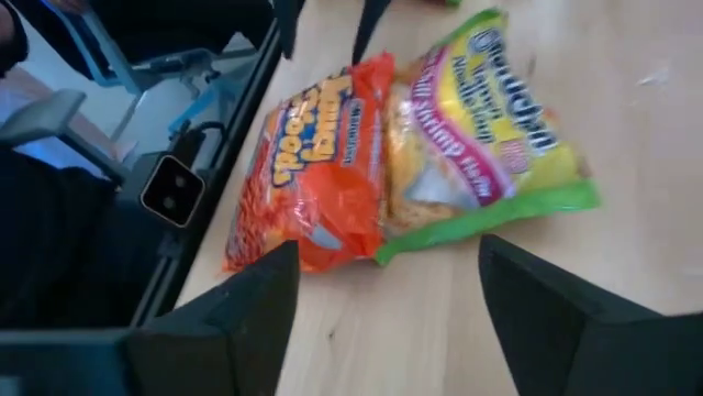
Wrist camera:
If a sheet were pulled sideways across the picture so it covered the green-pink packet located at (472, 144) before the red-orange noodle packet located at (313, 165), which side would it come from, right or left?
Right.
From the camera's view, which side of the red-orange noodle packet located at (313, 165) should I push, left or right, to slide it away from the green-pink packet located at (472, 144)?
Right.
